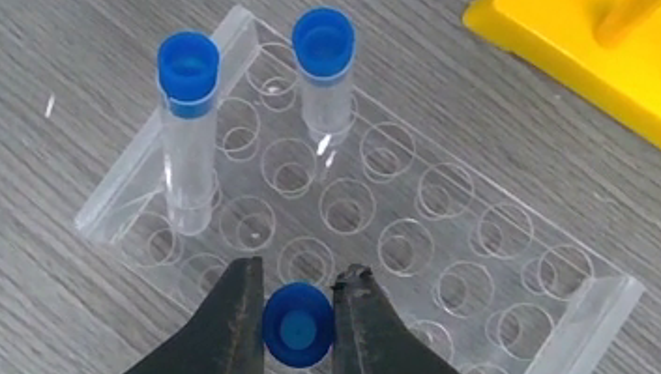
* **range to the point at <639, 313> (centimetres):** 25
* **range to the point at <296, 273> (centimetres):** 24
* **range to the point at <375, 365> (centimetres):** 10
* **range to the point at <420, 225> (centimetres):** 24
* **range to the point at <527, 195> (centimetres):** 25
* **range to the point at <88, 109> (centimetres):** 25
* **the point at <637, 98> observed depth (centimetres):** 24
